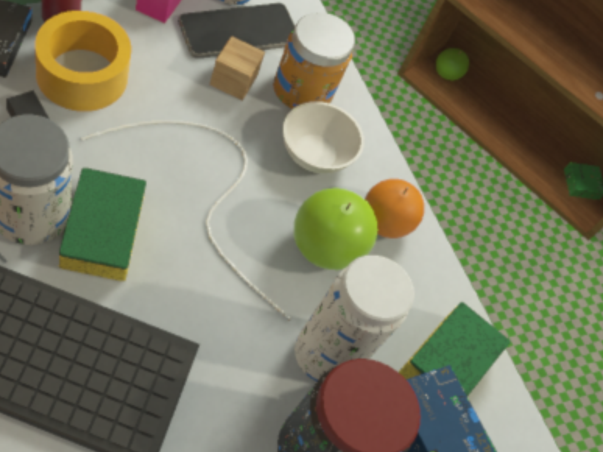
<question>How much further away from here is the surface at (x=292, y=119) than the jar at (x=28, y=178)?</question>
<answer>About 23 cm</answer>
<question>Is the surface at (x=402, y=113) farther from the camera than the surface at (x=299, y=236), or is it the other way around?</question>
<answer>The surface at (x=402, y=113)</answer>
<question>Is the surface at (x=2, y=55) nearer the camera than the surface at (x=114, y=435), or is it the reverse?</question>
<answer>The surface at (x=114, y=435)</answer>
<question>Need depth of the surface at (x=524, y=430) from the camera.</question>
<answer>About 84 cm</answer>
<question>From where this photo was taken, how far away is the surface at (x=309, y=446)?</question>
<answer>About 68 cm</answer>
